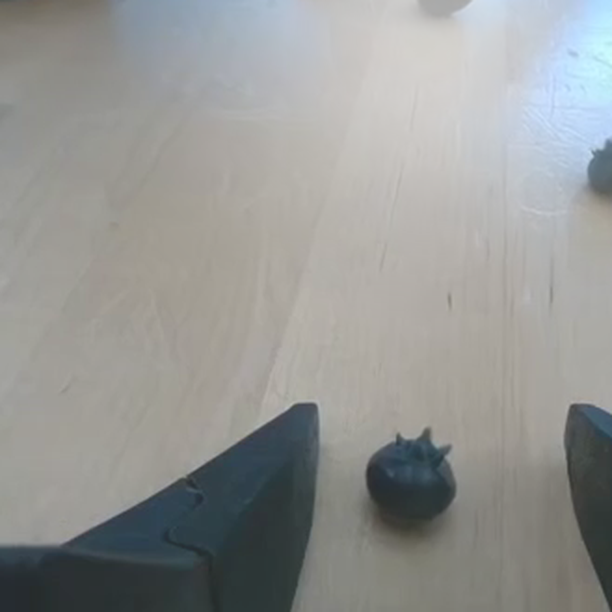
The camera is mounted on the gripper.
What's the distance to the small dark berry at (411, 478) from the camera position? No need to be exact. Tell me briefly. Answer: About 4 inches from the camera.
